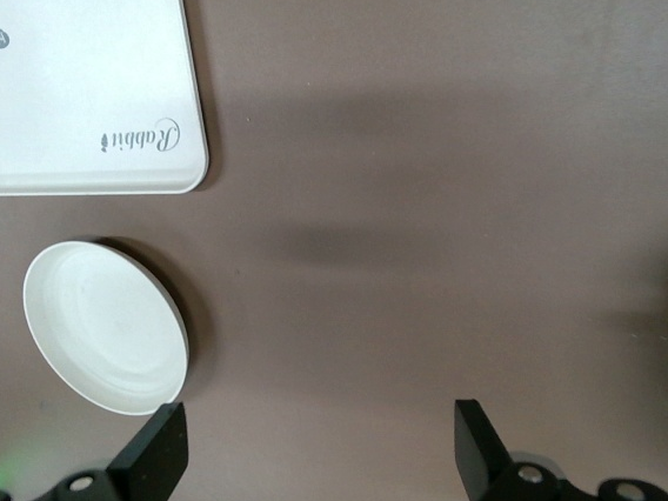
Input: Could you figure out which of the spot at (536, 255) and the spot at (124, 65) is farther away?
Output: spot at (124, 65)
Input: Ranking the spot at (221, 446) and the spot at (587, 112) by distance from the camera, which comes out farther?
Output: spot at (221, 446)
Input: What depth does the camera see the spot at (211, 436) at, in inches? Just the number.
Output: 20.0
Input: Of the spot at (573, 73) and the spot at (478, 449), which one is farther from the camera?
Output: spot at (573, 73)
